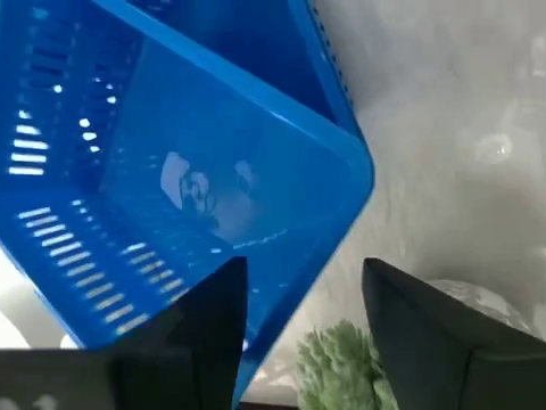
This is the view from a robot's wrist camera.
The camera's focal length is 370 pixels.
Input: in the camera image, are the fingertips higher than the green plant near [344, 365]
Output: yes
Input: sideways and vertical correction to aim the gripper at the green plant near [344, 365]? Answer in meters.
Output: 0.019 right, 0.058 down
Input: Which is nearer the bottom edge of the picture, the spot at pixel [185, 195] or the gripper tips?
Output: the gripper tips
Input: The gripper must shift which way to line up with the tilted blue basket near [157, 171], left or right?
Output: left
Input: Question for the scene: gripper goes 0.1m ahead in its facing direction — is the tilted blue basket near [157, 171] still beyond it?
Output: yes
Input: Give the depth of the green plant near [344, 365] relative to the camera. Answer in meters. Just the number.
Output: 0.153
